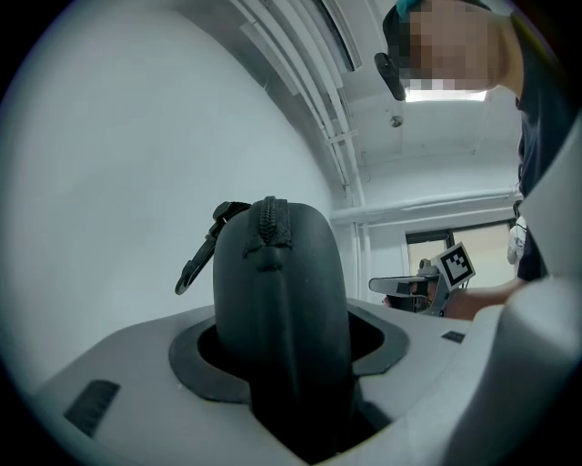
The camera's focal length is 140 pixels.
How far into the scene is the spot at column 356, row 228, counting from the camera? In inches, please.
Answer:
~86.8 in
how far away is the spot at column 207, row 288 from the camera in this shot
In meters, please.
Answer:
~0.443 m
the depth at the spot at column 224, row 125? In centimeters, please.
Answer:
~56.3 cm
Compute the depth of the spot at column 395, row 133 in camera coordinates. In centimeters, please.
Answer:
~181.3 cm
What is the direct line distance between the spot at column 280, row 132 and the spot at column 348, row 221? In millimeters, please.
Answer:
~1659 mm
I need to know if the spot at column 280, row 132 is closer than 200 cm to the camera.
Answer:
Yes
